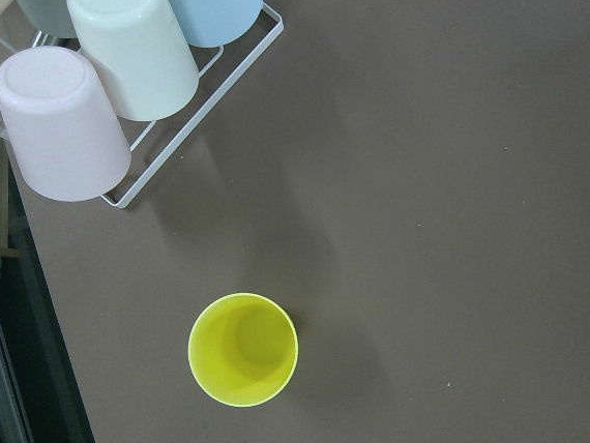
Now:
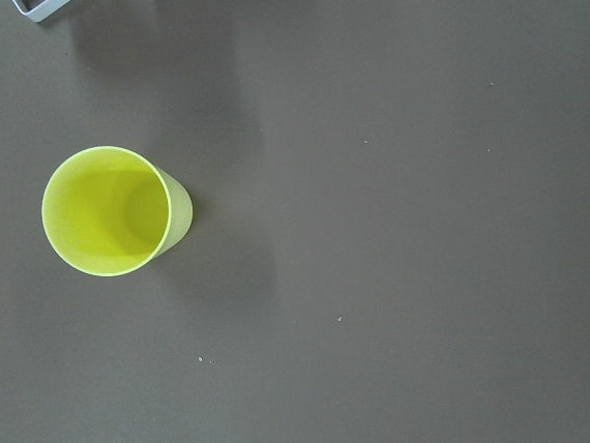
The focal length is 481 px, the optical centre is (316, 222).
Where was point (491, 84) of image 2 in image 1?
[508, 147]
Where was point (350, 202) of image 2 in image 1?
[424, 278]
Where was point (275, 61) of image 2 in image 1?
[326, 182]
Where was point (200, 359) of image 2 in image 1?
out of view
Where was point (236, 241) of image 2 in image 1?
[337, 341]
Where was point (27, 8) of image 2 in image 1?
[114, 200]
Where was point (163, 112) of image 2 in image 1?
[245, 250]
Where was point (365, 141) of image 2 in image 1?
[420, 224]
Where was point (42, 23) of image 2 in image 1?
[128, 207]
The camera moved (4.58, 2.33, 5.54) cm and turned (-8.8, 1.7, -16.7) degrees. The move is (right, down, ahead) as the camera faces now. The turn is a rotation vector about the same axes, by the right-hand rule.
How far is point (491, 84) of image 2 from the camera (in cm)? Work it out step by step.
Match in image 1: (508, 147)
Lens distortion: small
Corrected for the turn = (508, 147) rotated by (8.8, -1.7, 16.7) degrees = (521, 130)
Shift in y = 130 − 84 = 46 px
Pixels from centre = 130 − 222 = -92 px
Depth = (focal length × move down − pixels from centre × move ahead) ÷ shift = (481 × 2.33 − (-92) × 5.54) ÷ 46 = (1120.73 − (-509.68)) ÷ 46 = 1630.41 ÷ 46 = 35.4 cm
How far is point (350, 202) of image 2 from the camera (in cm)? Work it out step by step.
Match in image 1: (424, 278)
Lens distortion: small
Corrected for the turn = (424, 278) rotated by (8.8, -1.7, 16.7) degrees = (399, 231)
Shift in x = 399 − 350 = 49 px
Pixels from centre = 399 − 316 = 83 px
Depth = (focal length × move right − pixels from centre × move ahead) ÷ shift = (481 × 4.58 − 83 × 5.54) ÷ 49 = (2202.98 − 459.82) ÷ 49 = 1743.16 ÷ 49 = 35.6 cm
